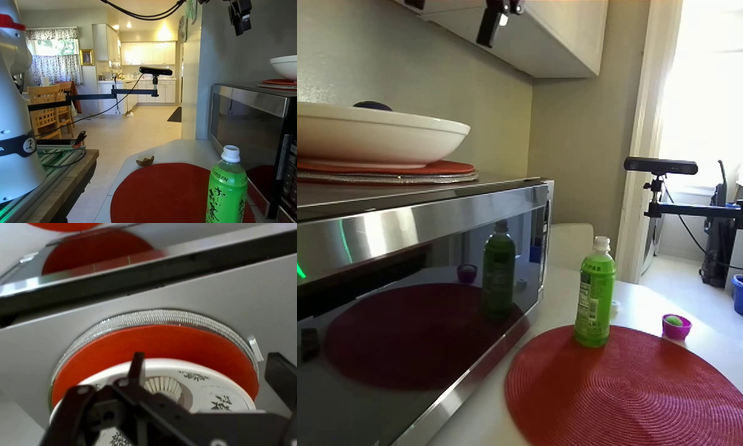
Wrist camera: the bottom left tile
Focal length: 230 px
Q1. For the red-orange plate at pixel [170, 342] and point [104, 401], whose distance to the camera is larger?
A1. the red-orange plate at pixel [170, 342]

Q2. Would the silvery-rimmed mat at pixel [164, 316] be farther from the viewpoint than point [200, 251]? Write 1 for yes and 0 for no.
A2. 1

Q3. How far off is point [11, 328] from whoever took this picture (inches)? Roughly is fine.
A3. 13 inches

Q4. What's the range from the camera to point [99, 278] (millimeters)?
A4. 298 millimeters

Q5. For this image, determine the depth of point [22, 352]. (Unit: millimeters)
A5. 367 millimeters

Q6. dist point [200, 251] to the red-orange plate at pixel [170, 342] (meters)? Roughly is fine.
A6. 0.13 meters

